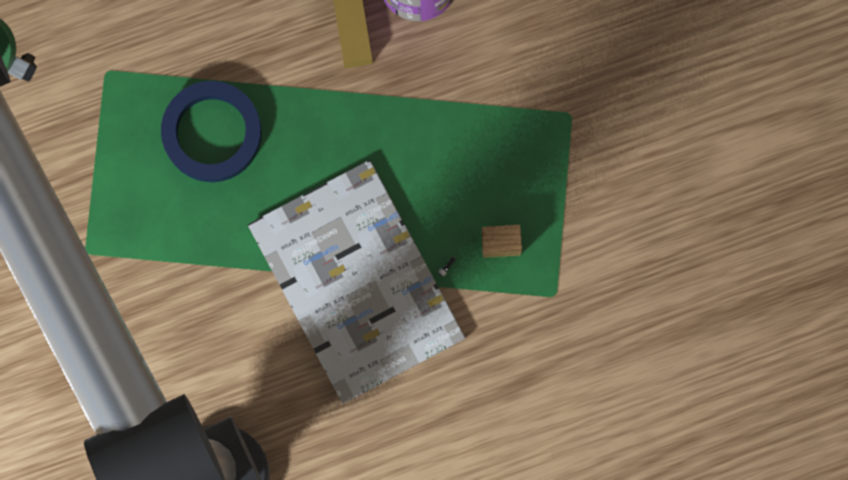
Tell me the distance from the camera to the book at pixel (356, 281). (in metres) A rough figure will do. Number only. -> 2.7
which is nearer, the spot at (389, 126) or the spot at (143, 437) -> spot at (143, 437)
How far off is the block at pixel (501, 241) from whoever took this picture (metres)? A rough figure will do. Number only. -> 2.7
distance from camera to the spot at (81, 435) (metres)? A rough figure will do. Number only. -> 2.7
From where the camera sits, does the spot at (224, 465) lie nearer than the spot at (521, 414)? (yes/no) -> yes
